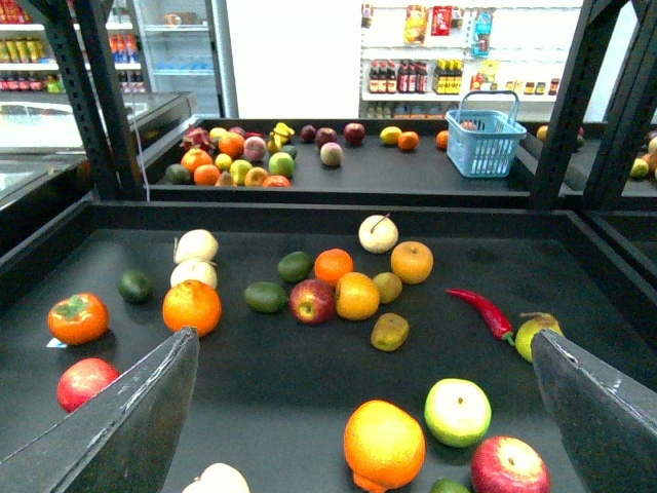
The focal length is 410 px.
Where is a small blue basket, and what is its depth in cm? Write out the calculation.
Pixel: (482, 151)
Edges: (448, 135), (526, 133)
Size in pixels = √((526 − 448)² + (135 − 133)²) = 78 px
Physical size ≈ 26.5 cm
Distance = focal length × physical size ÷ size in pixels = 410 × 26.5 ÷ 78 = 139.3 cm
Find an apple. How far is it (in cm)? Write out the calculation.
Pixel: (505, 464)
Edges: (471, 464), (545, 464)
Size in pixels = 545 − 471 = 74 px
Physical size ≈ 7.9 cm
Distance = focal length × physical size ÷ size in pixels = 410 × 7.9 ÷ 74 = 43.8 cm
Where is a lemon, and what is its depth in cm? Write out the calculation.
Pixel: (544, 320)
Edges: (516, 349), (554, 318)
Size in pixels = √((554 − 516)² + (349 − 318)²) = 49 px
Physical size ≈ 7.6 cm
Distance = focal length × physical size ÷ size in pixels = 410 × 7.6 ÷ 49 = 63.6 cm
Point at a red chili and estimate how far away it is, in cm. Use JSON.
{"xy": [496, 318], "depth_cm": 71.0}
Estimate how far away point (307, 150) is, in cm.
168.2
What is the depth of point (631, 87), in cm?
87.8
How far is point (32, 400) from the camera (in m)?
0.595
